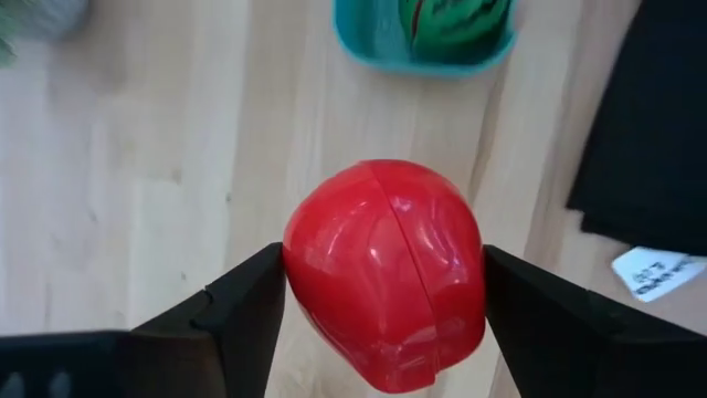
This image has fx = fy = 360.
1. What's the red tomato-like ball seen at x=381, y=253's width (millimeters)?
It's about 51 millimeters across.
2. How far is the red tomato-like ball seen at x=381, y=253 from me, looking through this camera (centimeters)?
8 centimeters from the camera.
